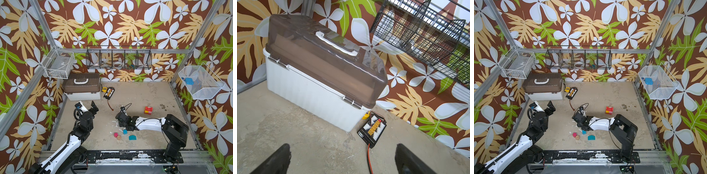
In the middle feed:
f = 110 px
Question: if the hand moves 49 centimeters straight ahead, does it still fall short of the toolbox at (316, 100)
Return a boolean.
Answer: False

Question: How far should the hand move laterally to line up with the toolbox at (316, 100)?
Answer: Left 3 inches

